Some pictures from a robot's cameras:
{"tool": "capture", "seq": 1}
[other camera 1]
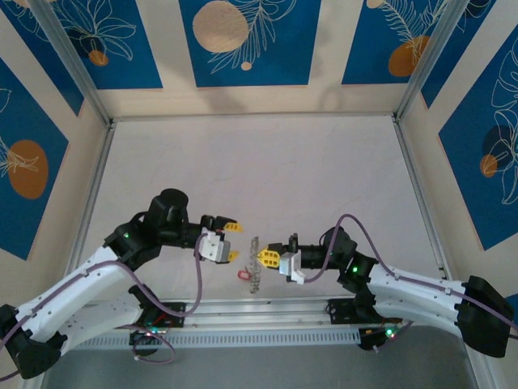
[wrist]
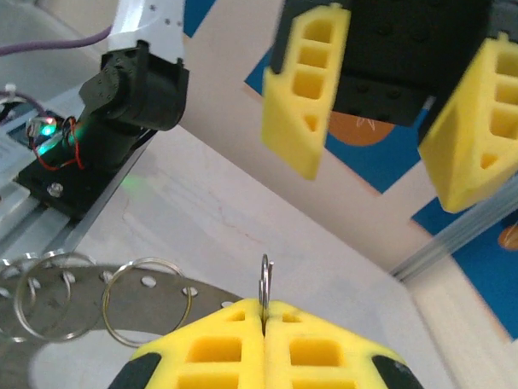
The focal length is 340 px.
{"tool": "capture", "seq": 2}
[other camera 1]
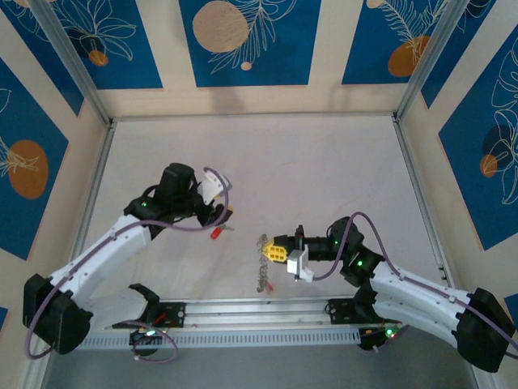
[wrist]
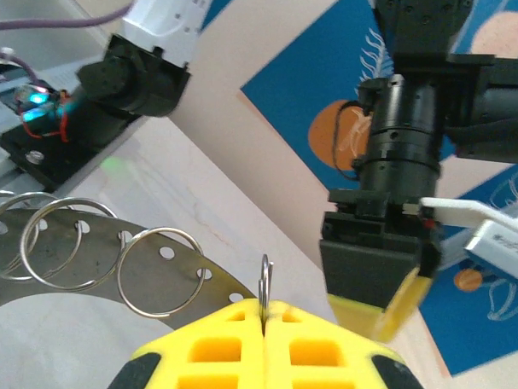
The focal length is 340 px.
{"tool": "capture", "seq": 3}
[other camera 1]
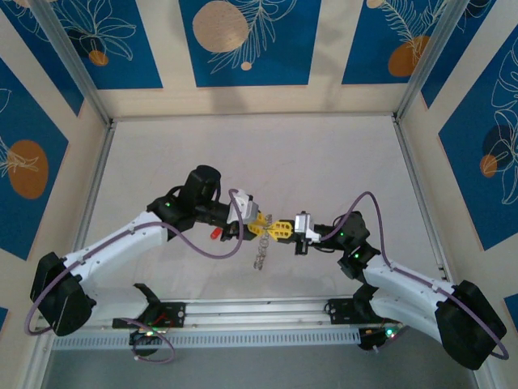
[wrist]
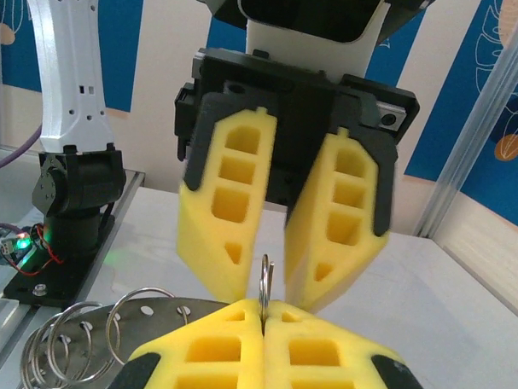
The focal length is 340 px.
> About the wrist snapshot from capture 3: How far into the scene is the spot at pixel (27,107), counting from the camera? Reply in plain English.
65.0 cm.
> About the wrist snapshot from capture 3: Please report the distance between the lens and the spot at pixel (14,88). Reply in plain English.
Its depth is about 63.4 cm.
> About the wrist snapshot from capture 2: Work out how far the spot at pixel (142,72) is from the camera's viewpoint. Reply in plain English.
Estimated at 32.5 cm.
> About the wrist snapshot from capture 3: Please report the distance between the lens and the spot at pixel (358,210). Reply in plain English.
Its depth is about 11.0 cm.
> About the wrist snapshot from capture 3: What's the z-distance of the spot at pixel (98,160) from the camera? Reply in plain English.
The depth is 38.0 cm.
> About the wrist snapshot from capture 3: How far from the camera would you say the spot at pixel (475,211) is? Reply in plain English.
It's 76.1 cm away.
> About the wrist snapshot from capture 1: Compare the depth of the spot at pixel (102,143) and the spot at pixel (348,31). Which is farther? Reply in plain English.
The farther one is the spot at pixel (102,143).
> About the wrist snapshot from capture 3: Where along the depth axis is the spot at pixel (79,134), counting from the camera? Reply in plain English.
Depth: 36.1 cm.
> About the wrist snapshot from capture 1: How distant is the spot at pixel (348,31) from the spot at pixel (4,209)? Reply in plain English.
About 30.1 cm apart.
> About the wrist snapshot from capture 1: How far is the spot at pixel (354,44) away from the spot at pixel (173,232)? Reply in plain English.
Close to 31.7 cm.
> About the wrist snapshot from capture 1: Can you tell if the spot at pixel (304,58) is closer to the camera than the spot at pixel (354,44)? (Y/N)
Y
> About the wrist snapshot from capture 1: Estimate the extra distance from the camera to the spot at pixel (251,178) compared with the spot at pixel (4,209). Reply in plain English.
Close to 39.9 cm.
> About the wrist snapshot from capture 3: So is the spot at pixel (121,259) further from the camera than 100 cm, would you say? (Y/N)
N
